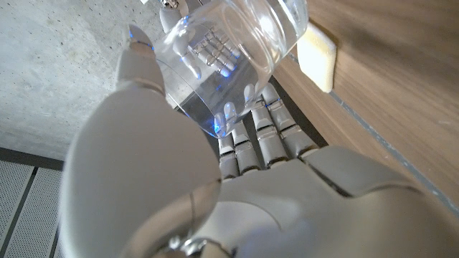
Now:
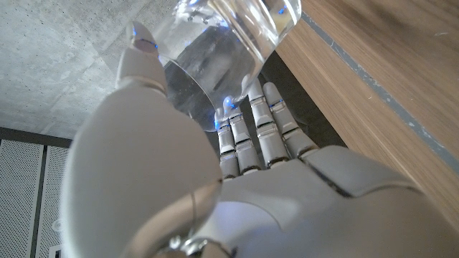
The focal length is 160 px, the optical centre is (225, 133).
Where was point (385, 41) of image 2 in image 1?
[392, 113]
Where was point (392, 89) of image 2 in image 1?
[408, 155]
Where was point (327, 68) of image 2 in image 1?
[339, 121]
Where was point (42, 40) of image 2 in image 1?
[86, 85]
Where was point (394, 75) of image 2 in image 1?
[408, 144]
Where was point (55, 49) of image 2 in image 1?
[95, 92]
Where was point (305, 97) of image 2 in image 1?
[320, 141]
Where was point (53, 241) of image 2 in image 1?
out of view
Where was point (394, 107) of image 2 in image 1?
[413, 172]
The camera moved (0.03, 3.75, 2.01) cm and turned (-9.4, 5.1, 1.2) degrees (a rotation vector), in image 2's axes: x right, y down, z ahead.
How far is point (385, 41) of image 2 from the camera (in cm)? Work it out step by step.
Match in image 1: (392, 113)
Lens distortion: small, but non-square pixels can throw off triangulation
Estimated depth ≈ 17.8 cm
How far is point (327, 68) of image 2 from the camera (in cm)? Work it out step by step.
Match in image 1: (339, 121)
Lens distortion: small, but non-square pixels can throw off triangulation
Estimated depth ≈ 32.3 cm
